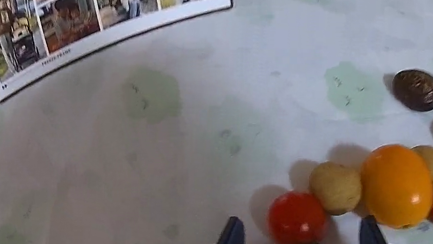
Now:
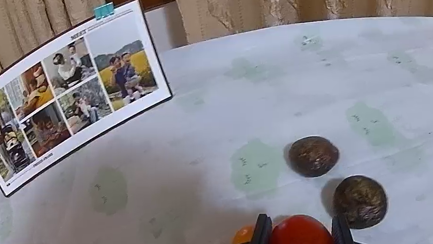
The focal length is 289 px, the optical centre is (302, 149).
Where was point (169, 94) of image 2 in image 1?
[229, 3]
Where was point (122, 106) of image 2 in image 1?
[172, 6]
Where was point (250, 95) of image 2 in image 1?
[329, 20]
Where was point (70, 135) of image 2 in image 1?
[100, 30]
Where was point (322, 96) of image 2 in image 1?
[405, 39]
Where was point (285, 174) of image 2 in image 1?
[389, 103]
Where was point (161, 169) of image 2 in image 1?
[230, 75]
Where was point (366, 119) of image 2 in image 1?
out of view
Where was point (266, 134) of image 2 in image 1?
[358, 60]
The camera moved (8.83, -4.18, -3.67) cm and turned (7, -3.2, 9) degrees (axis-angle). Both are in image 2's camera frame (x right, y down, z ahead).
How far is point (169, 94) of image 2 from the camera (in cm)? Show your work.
Same point in image 1: (229, 3)
Lens distortion: too large to triangulate
Depth ≈ 35.0 cm
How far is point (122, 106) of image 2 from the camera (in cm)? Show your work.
Same point in image 1: (172, 6)
Lens distortion: too large to triangulate
Depth ≈ 31.5 cm
